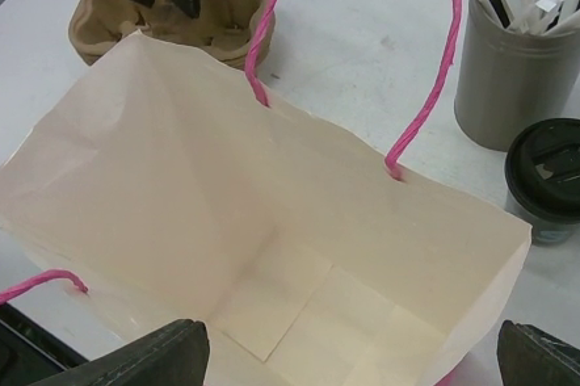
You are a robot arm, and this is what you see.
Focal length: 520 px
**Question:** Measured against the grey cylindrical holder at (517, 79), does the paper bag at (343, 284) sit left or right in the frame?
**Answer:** left

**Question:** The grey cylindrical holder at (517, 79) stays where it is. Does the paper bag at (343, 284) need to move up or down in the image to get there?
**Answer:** up

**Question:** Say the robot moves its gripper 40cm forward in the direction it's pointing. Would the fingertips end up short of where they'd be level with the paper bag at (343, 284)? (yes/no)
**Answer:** no

